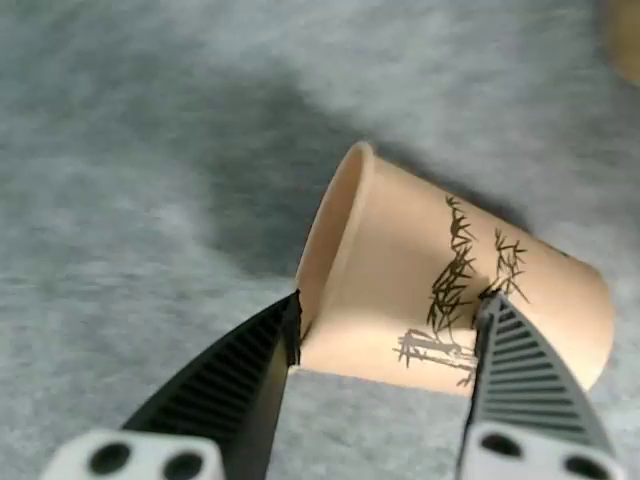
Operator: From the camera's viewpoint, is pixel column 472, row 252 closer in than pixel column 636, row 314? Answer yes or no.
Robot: Yes.
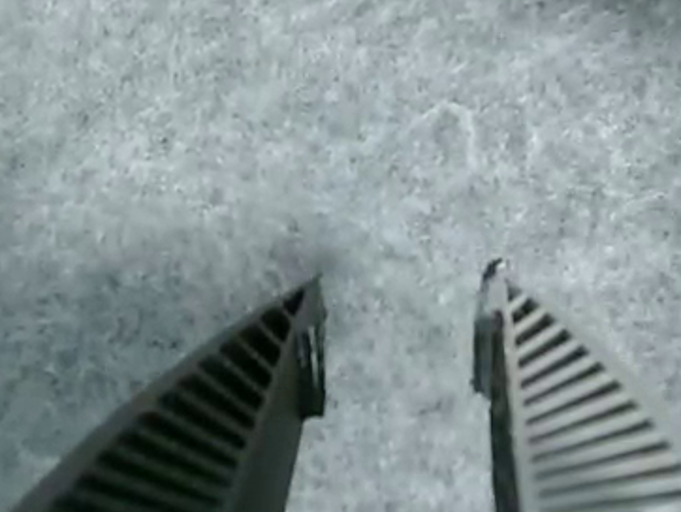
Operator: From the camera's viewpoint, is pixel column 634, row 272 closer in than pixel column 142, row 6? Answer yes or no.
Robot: Yes.
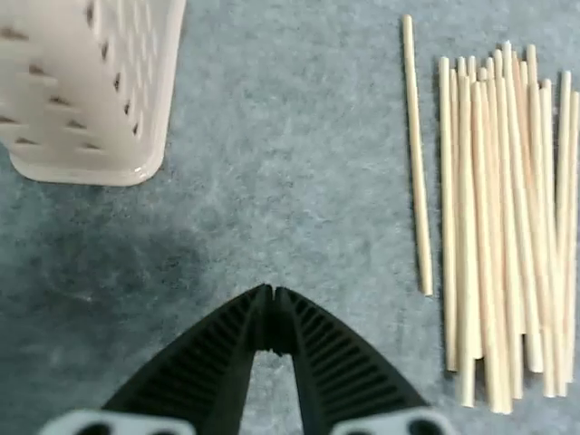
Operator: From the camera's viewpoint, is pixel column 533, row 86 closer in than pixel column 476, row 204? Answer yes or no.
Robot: No.
